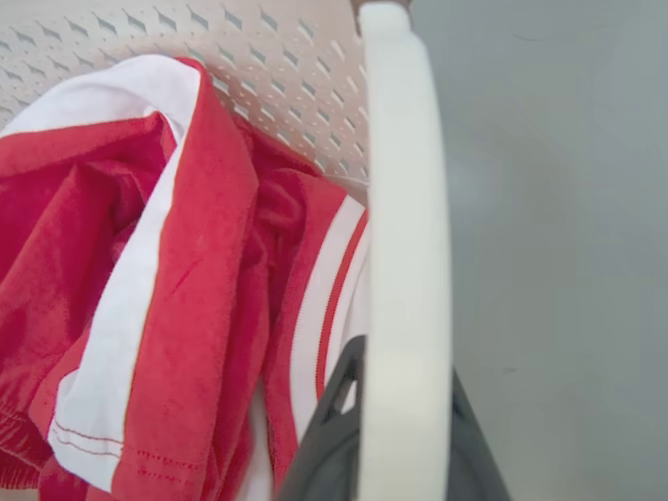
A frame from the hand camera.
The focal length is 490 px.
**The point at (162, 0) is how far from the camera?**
The camera is 18.6 centimeters from the point at (162, 0).

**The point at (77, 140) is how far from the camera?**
The camera is 19.9 centimeters from the point at (77, 140).

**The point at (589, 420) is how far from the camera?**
The camera is 32.3 centimeters from the point at (589, 420).

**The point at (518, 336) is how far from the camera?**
The camera is 35.7 centimeters from the point at (518, 336).

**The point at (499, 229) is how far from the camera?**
The camera is 38.2 centimeters from the point at (499, 229).

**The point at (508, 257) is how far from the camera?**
The camera is 37.4 centimeters from the point at (508, 257).

